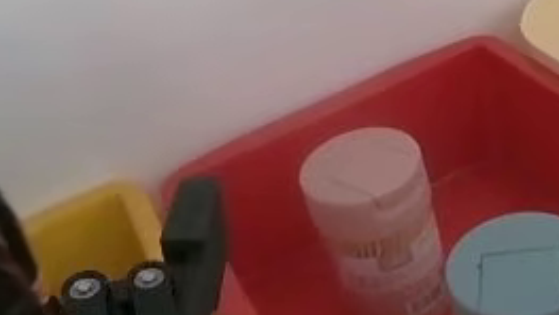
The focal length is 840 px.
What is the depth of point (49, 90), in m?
0.357
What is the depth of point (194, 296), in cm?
15.2
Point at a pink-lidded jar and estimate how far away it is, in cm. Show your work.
Location: (366, 184)
Endpoints: (331, 248), (435, 217)
Apparent span = sqrt((435 - 331)^2 + (248 - 217)^2) = 109 px
Physical span: about 4.4 cm
Distance from the camera = focal length * physical span / apparent span = 840 * 4.4 / 109 = 33.9 cm
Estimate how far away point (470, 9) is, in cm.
44.5
